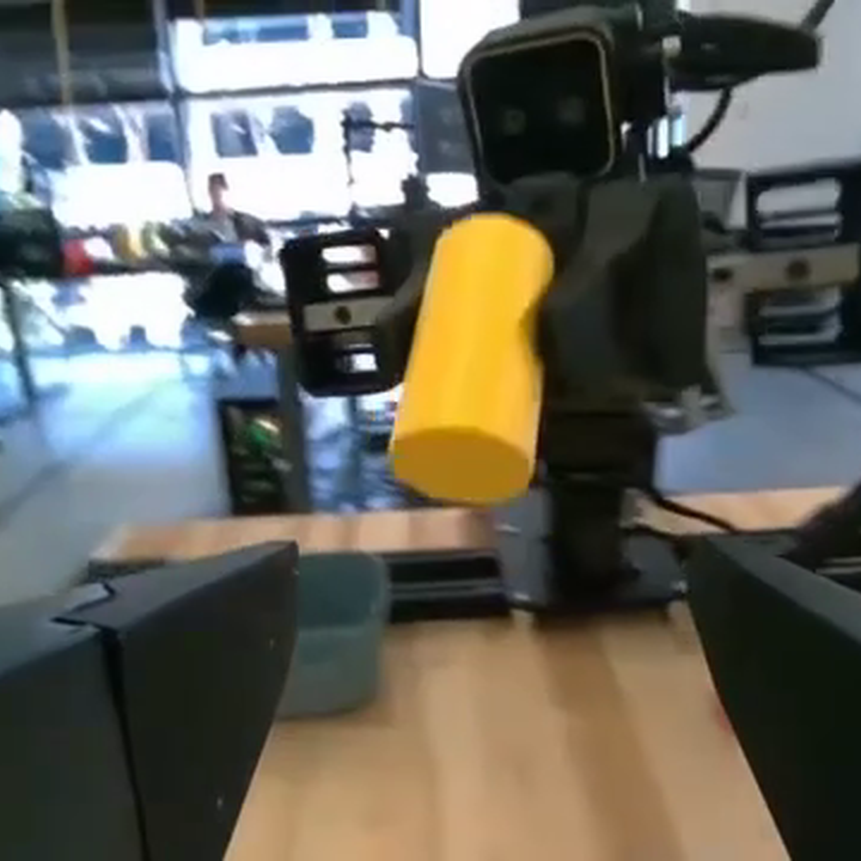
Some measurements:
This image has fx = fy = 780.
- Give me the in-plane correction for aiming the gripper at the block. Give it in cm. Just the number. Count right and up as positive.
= (+0.0, +1.7)
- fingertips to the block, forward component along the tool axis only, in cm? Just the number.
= 5.6
